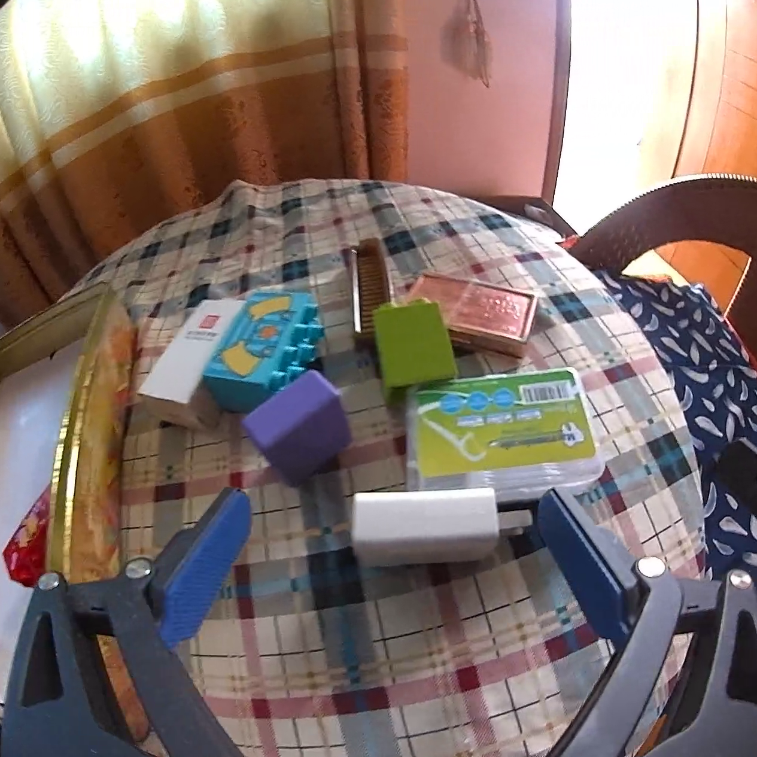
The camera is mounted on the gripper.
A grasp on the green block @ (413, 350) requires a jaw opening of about 3.2 centimeters.
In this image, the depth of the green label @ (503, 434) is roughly 13.5 centimeters.
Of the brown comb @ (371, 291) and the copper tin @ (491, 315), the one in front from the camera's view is the copper tin.
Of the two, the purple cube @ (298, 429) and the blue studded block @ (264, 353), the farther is the blue studded block.
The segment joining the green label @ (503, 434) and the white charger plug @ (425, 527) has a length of 4.9 centimeters.
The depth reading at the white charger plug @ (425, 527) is 10.8 centimeters.
